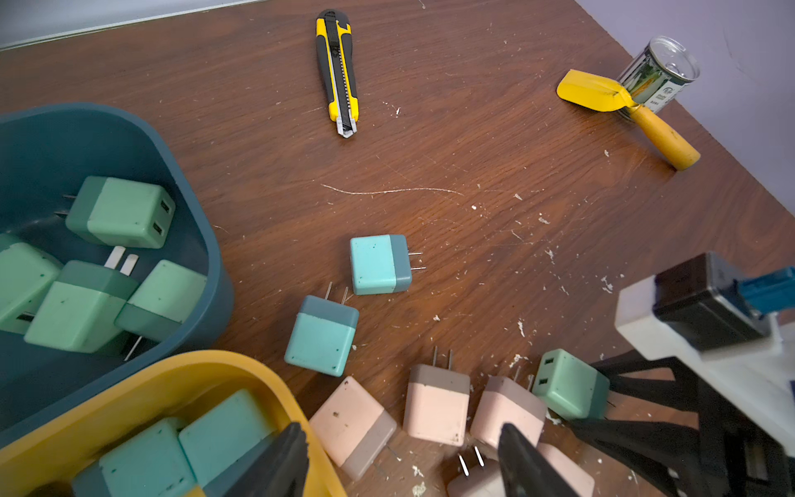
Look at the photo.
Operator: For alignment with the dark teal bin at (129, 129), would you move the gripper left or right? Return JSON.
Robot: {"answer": "left"}
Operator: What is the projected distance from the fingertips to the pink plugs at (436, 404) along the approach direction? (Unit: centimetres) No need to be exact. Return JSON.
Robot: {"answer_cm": 7}
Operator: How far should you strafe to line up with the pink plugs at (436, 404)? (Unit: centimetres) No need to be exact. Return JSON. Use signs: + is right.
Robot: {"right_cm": 3}
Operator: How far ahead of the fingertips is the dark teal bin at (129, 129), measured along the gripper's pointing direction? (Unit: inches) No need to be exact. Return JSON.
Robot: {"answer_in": 5}
